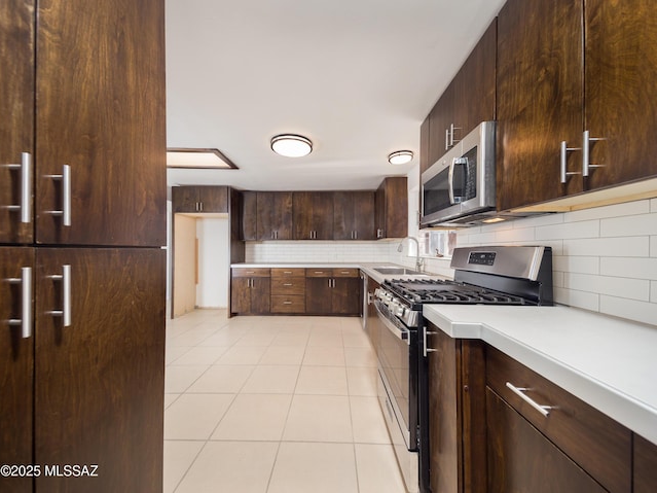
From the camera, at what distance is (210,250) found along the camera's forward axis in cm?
516

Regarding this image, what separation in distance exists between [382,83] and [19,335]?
194cm

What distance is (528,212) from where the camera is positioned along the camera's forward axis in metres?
1.27

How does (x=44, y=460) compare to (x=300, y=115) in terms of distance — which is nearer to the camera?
(x=44, y=460)

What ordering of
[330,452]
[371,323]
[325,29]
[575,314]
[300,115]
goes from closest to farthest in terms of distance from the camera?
1. [575,314]
2. [325,29]
3. [330,452]
4. [300,115]
5. [371,323]

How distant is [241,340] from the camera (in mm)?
3398

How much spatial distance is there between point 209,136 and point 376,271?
2.25 meters

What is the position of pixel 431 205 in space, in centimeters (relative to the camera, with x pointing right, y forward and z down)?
(73, 189, -29)

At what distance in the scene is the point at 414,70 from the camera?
5.13ft

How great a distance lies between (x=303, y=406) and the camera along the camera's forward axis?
1.94 meters

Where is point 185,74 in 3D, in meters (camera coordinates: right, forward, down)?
(-0.85, 1.60, -1.03)

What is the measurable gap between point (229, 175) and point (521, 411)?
3.97 metres

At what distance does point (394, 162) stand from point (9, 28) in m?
2.89

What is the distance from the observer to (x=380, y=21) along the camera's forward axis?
1.23 m

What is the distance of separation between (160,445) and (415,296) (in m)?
1.20

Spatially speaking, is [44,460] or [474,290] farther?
[474,290]

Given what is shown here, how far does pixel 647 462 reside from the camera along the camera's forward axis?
16.7 inches

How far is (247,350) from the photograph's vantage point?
304 cm

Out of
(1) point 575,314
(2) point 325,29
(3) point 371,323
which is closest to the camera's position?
(1) point 575,314

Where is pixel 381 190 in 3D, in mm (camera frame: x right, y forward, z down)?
(831, 4139, -857)

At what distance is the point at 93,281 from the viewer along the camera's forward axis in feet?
2.42

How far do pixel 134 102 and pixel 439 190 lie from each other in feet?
5.37

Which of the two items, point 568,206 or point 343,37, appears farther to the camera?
point 343,37
